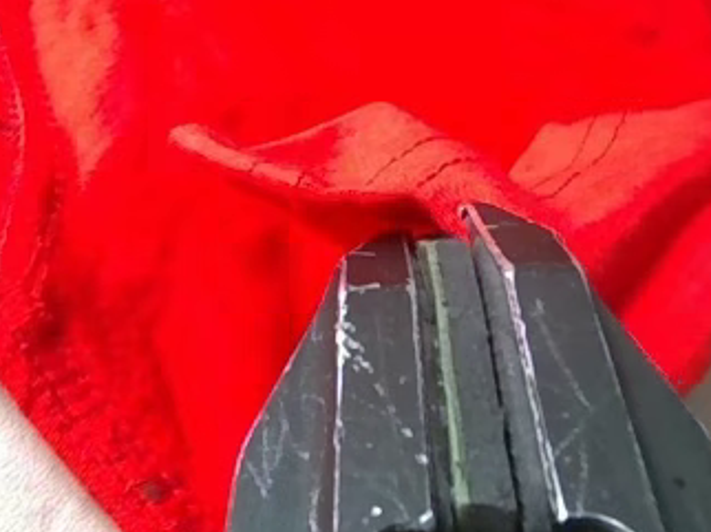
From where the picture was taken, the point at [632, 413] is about 6.4cm away.
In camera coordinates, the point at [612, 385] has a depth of 6.5cm.
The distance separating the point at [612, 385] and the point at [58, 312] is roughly 9.1cm.
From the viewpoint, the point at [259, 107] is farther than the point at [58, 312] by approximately 4.6cm.
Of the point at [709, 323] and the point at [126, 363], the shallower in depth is the point at [126, 363].
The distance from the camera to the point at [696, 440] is 6.5cm.
